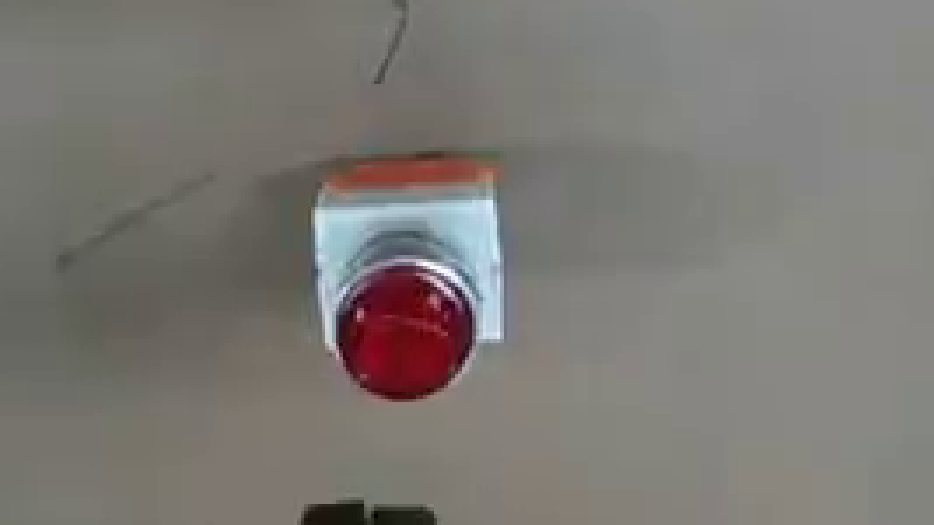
Q1. Could you tell me the width of the red switch? (Unit: centimeters)
A1. 2.5 centimeters.

Q2. Looking at this photo, what's the depth of the red switch?
Options: 51.0 centimeters | 24.4 centimeters | 11.7 centimeters | 5.6 centimeters
A2. 24.4 centimeters

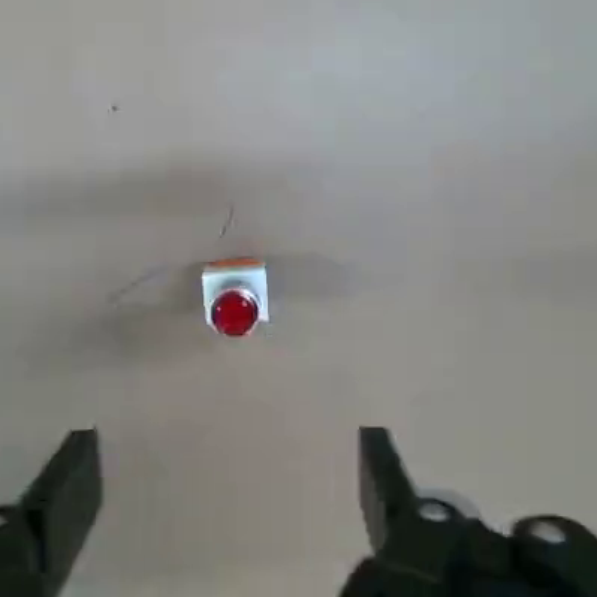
Q3. Looking at this photo, what's the depth of the red switch?
Options: 14.1 centimeters | 30.3 centimeters
A3. 30.3 centimeters

